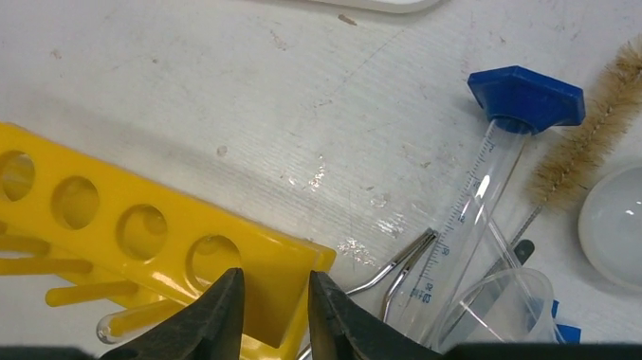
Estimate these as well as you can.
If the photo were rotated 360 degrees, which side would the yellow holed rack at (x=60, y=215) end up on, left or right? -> left
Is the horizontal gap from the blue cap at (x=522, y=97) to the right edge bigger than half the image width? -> no
